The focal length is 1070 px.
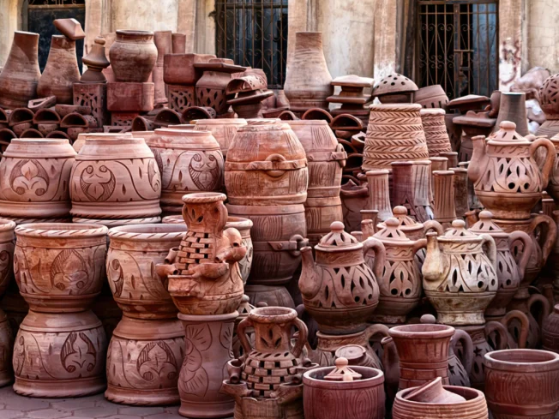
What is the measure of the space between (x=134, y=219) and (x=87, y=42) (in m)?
9.10

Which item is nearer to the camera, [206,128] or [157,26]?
[206,128]

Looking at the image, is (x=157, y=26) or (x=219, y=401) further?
(x=157, y=26)

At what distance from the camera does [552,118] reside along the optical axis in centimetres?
735

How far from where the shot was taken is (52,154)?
6493mm

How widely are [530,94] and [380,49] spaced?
2.24m

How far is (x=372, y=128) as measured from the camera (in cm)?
769

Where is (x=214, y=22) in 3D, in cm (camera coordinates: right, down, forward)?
(-91, -264, 1506)

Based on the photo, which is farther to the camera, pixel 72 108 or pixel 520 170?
pixel 72 108

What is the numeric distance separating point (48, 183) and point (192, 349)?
1.53m

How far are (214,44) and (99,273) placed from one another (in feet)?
31.0

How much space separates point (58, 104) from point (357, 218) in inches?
176

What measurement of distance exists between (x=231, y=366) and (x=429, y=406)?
1.02 metres

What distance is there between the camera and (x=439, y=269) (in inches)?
221

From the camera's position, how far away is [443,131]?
860cm

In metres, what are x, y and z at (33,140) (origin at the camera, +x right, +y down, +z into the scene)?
(-1.50, -0.42, 6.52)

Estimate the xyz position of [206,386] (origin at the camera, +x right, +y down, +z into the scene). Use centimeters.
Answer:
(-38, 92, 559)

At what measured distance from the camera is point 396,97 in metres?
10.7

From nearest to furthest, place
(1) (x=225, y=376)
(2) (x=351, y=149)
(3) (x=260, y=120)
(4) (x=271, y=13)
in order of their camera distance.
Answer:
(1) (x=225, y=376) < (3) (x=260, y=120) < (2) (x=351, y=149) < (4) (x=271, y=13)

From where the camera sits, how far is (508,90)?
42.8 feet

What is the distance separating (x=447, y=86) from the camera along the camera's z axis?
46.1 feet

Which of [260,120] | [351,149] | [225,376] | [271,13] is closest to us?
[225,376]

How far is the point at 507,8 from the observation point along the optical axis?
13.3m
